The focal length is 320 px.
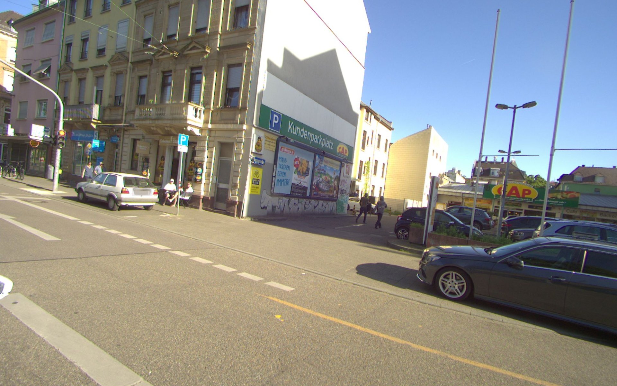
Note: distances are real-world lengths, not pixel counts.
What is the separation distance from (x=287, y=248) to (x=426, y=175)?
1559 inches

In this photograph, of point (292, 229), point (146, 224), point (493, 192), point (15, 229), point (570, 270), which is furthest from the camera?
point (493, 192)

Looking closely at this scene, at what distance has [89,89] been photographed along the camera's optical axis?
22.0 meters

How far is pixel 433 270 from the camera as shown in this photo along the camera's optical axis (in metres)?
6.49

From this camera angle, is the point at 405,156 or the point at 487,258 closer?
the point at 487,258

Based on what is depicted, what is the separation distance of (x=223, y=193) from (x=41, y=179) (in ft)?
61.6

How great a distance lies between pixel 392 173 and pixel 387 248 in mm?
37724

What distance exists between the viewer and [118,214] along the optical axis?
471 inches

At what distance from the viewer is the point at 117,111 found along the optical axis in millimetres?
20166

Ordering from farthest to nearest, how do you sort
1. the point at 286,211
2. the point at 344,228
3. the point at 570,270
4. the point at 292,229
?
the point at 286,211 > the point at 344,228 > the point at 292,229 > the point at 570,270

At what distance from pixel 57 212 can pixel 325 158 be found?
13914 millimetres

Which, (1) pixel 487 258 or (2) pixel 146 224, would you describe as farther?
(2) pixel 146 224

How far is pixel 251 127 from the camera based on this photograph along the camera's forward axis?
14.5 metres

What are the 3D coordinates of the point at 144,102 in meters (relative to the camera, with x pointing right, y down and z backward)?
(-9.71, -5.63, -18.64)

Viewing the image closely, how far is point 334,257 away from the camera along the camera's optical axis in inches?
347

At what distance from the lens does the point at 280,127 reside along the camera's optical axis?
633 inches

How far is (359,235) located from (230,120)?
7956 millimetres

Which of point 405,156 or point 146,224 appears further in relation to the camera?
point 405,156

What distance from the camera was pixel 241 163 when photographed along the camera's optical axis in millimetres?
14686

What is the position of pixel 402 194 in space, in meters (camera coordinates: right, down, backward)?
(13.48, -1.06, -46.16)

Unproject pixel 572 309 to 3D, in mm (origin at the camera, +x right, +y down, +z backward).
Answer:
(4369, 1728, -5270)

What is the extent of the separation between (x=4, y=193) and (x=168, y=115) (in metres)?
7.46

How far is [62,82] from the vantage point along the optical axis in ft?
79.3
